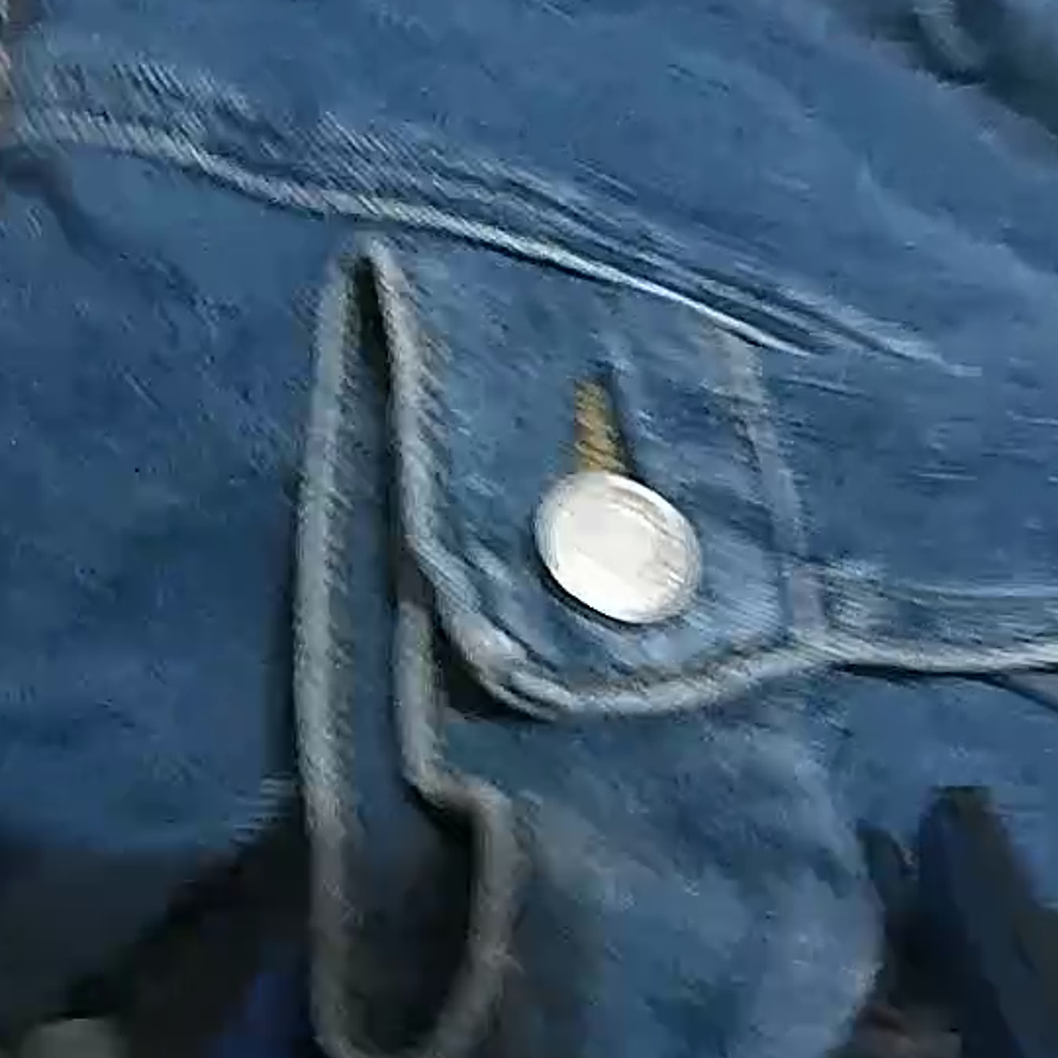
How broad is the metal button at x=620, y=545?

0.7 inches

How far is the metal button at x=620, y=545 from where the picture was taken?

5.1 inches

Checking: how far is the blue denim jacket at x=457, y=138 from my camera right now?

6.2 inches

